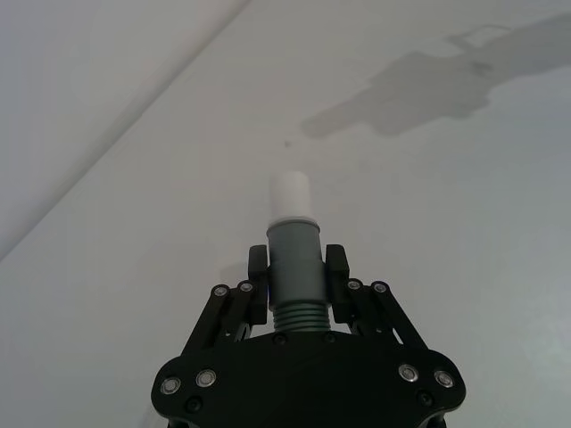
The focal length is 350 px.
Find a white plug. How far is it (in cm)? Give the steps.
Position in the image: (290, 195)
Endpoints: (269, 199), (310, 195)
Size in pixels = √((310 - 269)² + (199 - 195)²) = 41 px
Actual size ≈ 2.1 cm
Depth = focal length × actual size / size in pixels = 350 × 2.1 / 41 = 17.9 cm
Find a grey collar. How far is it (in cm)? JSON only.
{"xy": [295, 258], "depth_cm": 15.0}
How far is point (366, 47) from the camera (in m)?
0.38
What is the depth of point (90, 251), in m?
0.29
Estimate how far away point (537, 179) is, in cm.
26.8
